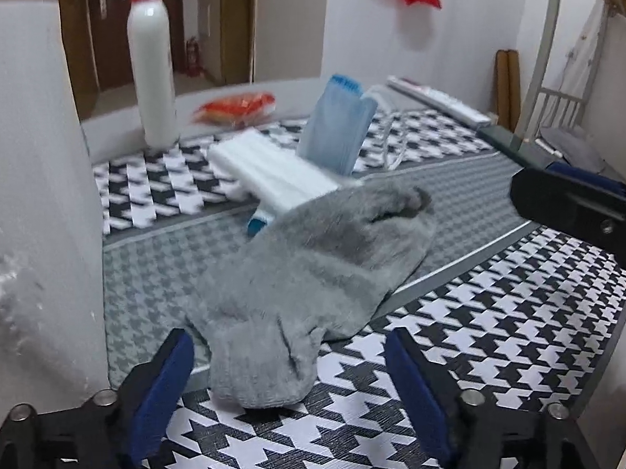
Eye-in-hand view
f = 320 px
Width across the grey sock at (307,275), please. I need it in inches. 3.0 in.
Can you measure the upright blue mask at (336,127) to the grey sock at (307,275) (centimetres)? 10.4 cm.
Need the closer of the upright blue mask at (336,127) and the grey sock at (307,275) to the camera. The grey sock.
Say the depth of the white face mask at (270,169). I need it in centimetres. 19.7 cm.
